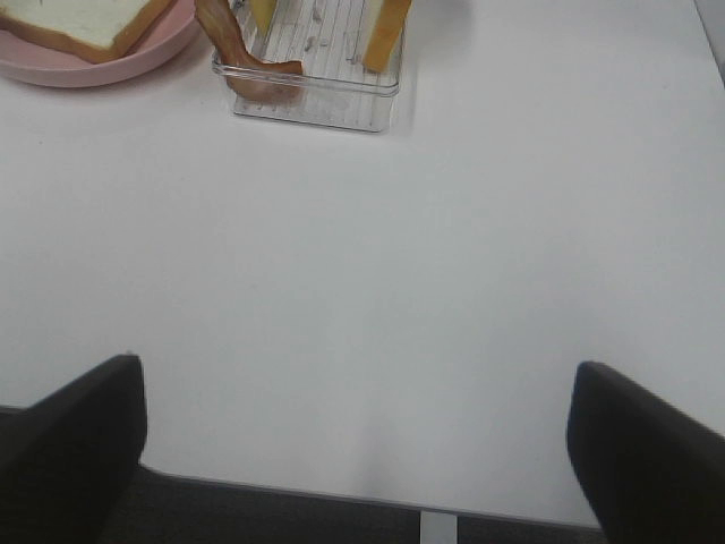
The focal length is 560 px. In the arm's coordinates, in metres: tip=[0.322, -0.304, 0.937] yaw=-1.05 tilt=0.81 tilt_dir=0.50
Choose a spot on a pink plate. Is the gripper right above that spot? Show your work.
Pink plate: at (28, 62)
Spot straight below the gripper: (345, 472)
Offset right in the picture ≈ -0.243 m
Offset up in the picture ≈ 0.293 m
Picture right, in the arm's axes = (cos(yaw), sin(yaw)) = (cos(-1.05), sin(-1.05)) = (0.498, -0.867)
Picture up, in the arm's axes = (-sin(yaw), cos(yaw)) = (0.867, 0.498)
Move = offset right × picture right + offset up × picture up = -0.243 × (0.498, -0.867) + 0.293 × (0.867, 0.498) = (0.133, 0.357) m
Target = tip + move = (0.322, -0.304) + (0.133, 0.357) = (0.455, 0.053) m
Distance to move = √(0.133² + 0.357²) = 0.381 m
Lined up (within 0.02 m)? 0.381 ≥ 0.02, so no
